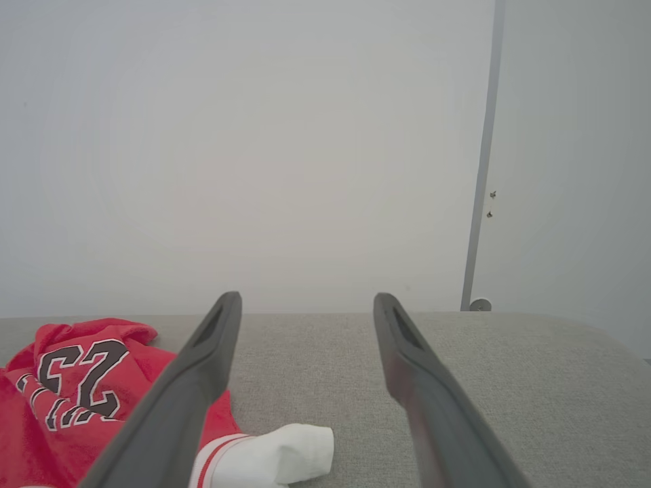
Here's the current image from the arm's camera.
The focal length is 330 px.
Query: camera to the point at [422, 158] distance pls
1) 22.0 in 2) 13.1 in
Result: 1)
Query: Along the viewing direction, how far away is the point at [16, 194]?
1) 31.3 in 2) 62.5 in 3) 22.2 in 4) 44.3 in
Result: 3)
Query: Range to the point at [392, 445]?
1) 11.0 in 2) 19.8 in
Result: 1)
